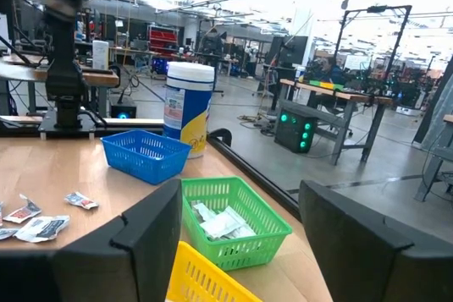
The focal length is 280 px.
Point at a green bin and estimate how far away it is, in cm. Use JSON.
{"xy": [241, 252], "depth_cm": 33.9}
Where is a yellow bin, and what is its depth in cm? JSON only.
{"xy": [200, 283], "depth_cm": 26.6}
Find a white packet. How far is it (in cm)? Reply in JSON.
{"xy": [40, 230], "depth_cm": 35.8}
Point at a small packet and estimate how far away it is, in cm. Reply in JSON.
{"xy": [76, 199], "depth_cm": 44.5}
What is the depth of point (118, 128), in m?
0.757
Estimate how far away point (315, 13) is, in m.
3.827
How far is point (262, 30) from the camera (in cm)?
425.0
